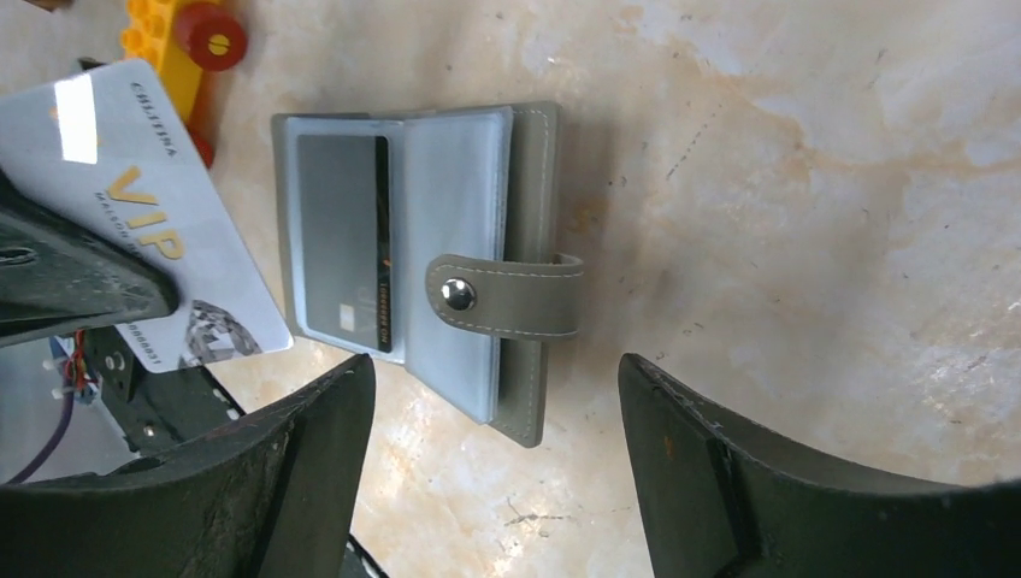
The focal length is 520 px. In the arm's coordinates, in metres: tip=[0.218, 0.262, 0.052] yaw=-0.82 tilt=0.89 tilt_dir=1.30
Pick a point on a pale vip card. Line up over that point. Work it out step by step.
Pale vip card: pixel (100, 159)
Spot straight below the gripper: (517, 355)
Gap right in the picture ≈ -0.085 m
Gap up in the picture ≈ 0.056 m
Picture right, in the arm's axes = (cos(yaw), sin(yaw)) = (cos(-0.82), sin(-0.82)) = (0.682, -0.731)
Picture up, in the arm's axes = (-sin(yaw), cos(yaw)) = (0.731, 0.682)
Move = gap right * picture right + gap up * picture up = -0.085 * (0.682, -0.731) + 0.056 * (0.731, 0.682) = (-0.017, 0.100) m
New position = tip + move = (0.218, 0.262) + (-0.017, 0.100) = (0.201, 0.362) m
Distance to move = sqrt((-0.017)^2 + 0.100^2) = 0.101 m
Lined up to begin with (within 0.02 m)? 0.101 >= 0.02, so no
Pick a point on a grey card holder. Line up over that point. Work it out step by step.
Grey card holder: pixel (430, 283)
Spot straight below the gripper: (517, 355)
Gap right in the picture ≈ -0.015 m
Gap up in the picture ≈ 0.024 m
Picture right, in the arm's axes = (cos(yaw), sin(yaw)) = (cos(-0.82), sin(-0.82)) = (0.682, -0.731)
Picture up, in the arm's axes = (-sin(yaw), cos(yaw)) = (0.731, 0.682)
Move = gap right * picture right + gap up * picture up = -0.015 * (0.682, -0.731) + 0.024 * (0.731, 0.682) = (0.007, 0.027) m
New position = tip + move = (0.218, 0.262) + (0.007, 0.027) = (0.225, 0.289) m
Distance to move = sqrt(0.007^2 + 0.027^2) = 0.028 m
Lined up to begin with (within 0.02 m)? 0.028 >= 0.02, so no
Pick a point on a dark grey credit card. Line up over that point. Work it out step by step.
Dark grey credit card: pixel (342, 161)
Spot straight below the gripper: (517, 355)
Gap right in the picture ≈ -0.089 m
Gap up in the picture ≈ 0.063 m
Picture right, in the arm's axes = (cos(yaw), sin(yaw)) = (cos(-0.82), sin(-0.82)) = (0.682, -0.731)
Picture up, in the arm's axes = (-sin(yaw), cos(yaw)) = (0.731, 0.682)
Move = gap right * picture right + gap up * picture up = -0.089 * (0.682, -0.731) + 0.063 * (0.731, 0.682) = (-0.015, 0.108) m
New position = tip + move = (0.218, 0.262) + (-0.015, 0.108) = (0.203, 0.370) m
Distance to move = sqrt((-0.015)^2 + 0.108^2) = 0.109 m
Lined up to begin with (within 0.02 m)? 0.109 >= 0.02, so no
